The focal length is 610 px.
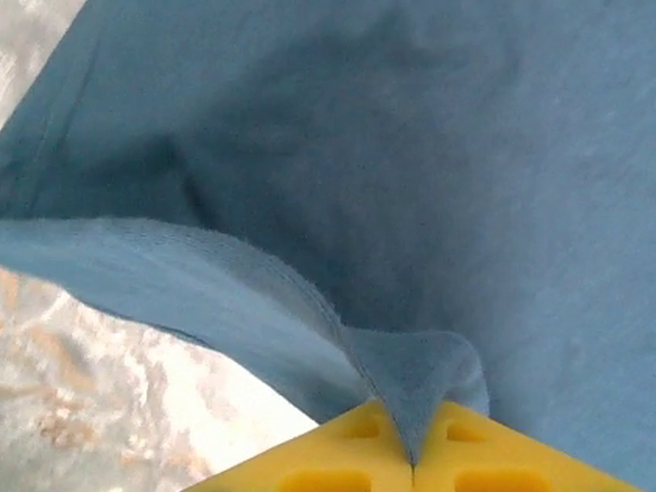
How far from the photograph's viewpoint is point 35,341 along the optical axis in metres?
0.264

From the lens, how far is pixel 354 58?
22.1cm

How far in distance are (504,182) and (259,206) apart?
0.312 feet

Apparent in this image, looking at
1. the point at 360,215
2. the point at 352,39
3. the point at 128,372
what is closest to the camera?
the point at 352,39

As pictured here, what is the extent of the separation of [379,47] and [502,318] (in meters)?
0.120

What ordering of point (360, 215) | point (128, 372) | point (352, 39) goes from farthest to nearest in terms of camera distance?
point (128, 372), point (360, 215), point (352, 39)

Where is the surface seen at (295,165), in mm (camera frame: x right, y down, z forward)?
(-12, -31, 234)

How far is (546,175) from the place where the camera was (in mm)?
231

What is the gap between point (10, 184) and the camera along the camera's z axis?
233 millimetres

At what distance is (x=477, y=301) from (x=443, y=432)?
0.572 feet

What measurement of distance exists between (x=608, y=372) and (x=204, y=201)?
7.22 inches

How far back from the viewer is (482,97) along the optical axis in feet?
0.732

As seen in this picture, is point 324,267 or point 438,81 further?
point 324,267

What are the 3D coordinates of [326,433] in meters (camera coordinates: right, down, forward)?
(0.000, 0.024, 0.081)

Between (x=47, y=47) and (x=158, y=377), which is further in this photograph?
(x=158, y=377)

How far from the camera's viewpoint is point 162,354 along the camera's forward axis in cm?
26.3

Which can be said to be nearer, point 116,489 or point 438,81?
point 438,81

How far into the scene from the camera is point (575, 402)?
10.28 inches

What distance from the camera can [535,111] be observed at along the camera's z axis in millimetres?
224

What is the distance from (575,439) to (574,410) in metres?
0.015

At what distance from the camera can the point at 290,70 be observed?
223mm

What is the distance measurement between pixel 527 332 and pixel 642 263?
0.056 meters

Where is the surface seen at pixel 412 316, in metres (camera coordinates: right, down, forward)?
(0.035, 0.029, 0.251)
